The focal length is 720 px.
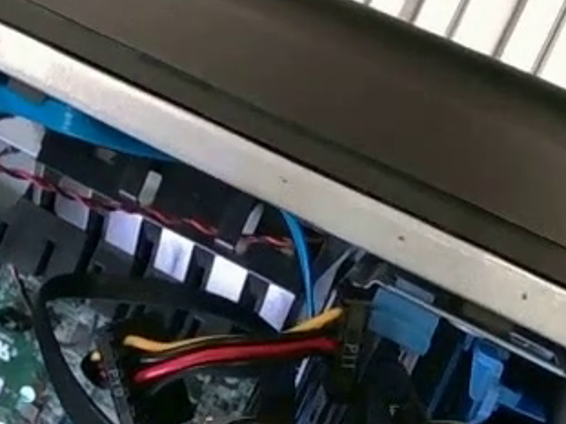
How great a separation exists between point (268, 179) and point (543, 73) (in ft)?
0.64

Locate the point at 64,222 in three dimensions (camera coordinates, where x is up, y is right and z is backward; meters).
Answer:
(-0.004, -0.079, -0.258)

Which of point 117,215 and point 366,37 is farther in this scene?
point 117,215

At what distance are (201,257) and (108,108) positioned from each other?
0.08 meters

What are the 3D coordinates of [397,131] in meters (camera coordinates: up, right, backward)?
(0.017, 0.025, -0.153)

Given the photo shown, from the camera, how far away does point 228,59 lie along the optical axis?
0.16 metres

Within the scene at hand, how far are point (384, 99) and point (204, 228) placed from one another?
93 mm

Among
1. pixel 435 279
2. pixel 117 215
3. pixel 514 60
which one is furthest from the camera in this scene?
pixel 514 60

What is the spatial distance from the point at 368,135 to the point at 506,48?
18.4 centimetres

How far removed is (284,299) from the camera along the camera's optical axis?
0.24 metres

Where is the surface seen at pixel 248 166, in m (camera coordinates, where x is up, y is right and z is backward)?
(0.010, -0.008, -0.162)

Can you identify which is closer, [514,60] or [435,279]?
[435,279]

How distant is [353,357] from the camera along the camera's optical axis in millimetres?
172

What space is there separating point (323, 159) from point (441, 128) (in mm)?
26

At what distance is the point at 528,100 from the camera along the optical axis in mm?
151

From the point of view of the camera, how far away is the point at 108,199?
0.792ft

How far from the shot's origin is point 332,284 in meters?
0.23

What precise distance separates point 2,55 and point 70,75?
0.064 feet

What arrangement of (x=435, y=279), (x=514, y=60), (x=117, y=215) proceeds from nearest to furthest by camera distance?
(x=435, y=279) → (x=117, y=215) → (x=514, y=60)

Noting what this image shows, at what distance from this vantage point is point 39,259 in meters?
0.26

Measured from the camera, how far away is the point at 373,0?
0.32m

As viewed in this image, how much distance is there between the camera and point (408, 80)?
0.15 metres
